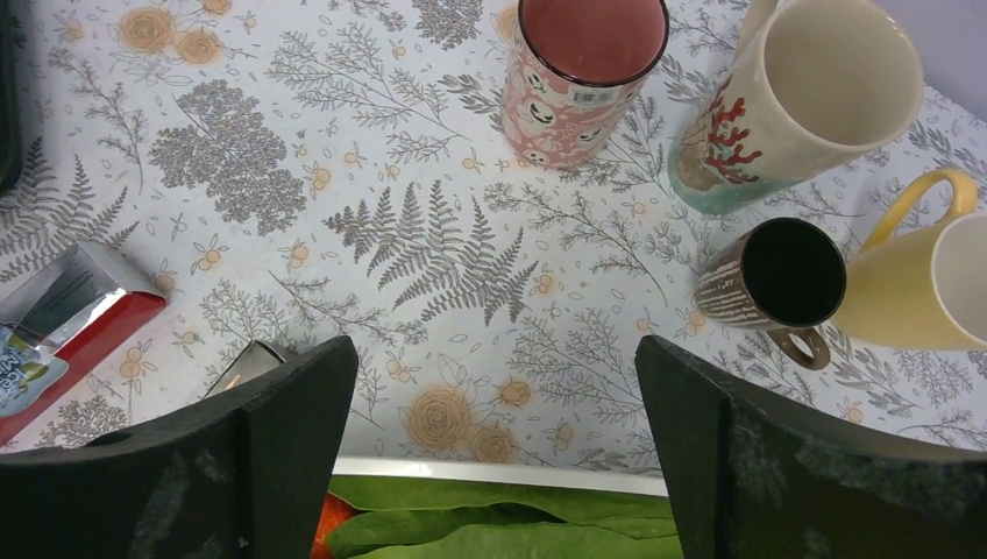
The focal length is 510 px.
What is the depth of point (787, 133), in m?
0.262
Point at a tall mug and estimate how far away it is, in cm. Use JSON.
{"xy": [803, 99], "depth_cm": 33.0}
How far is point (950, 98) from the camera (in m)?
0.431
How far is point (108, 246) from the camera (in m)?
0.330
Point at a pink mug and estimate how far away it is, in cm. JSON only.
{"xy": [582, 83], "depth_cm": 27.1}
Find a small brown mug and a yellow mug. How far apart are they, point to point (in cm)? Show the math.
Small brown mug: at (774, 280), depth ≈ 34.4 cm
Yellow mug: at (914, 280), depth ≈ 29.6 cm
Gap in the image plane ≈ 5.8 cm
Depth gap = 34.4 - 29.6 = 4.8 cm
Distance = √(gap in the image plane² + depth gap²) = √(5.8² + 4.8²) = 7.5 cm
